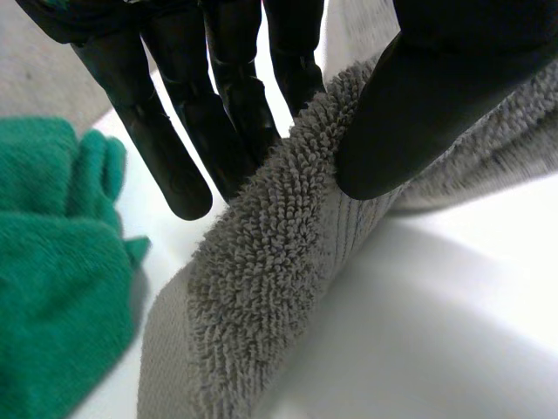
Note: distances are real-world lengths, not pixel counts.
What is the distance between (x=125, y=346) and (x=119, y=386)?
17mm

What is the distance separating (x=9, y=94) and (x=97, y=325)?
18.85 inches

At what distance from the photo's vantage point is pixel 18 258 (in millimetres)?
146

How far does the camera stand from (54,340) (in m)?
0.160

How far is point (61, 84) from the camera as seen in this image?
505 mm

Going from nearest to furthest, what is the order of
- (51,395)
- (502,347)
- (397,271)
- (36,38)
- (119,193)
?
(502,347) → (397,271) → (51,395) → (119,193) → (36,38)

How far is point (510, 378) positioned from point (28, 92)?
24.20 inches

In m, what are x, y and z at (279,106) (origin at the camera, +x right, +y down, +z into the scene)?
(0.000, -0.080, 0.258)

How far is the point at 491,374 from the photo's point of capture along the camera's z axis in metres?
0.104

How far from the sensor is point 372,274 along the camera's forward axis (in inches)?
5.19

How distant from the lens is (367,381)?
0.359 feet

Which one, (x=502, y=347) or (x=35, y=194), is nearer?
(x=502, y=347)

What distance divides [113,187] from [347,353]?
0.244 meters

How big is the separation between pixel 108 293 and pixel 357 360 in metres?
0.119

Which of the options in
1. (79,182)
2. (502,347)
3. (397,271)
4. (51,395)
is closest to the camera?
(502,347)

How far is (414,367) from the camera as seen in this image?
0.356 ft

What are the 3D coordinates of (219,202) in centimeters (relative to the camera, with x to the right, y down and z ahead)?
(-3.8, -0.6, 21.4)

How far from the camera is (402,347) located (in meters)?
0.112

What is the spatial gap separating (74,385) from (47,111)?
1.602 ft

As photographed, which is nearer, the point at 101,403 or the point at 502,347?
the point at 502,347

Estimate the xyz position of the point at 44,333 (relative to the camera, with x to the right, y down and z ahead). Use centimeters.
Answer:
(-11.3, 5.8, 16.3)

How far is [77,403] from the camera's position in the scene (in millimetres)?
154

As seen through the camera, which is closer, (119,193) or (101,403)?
(101,403)
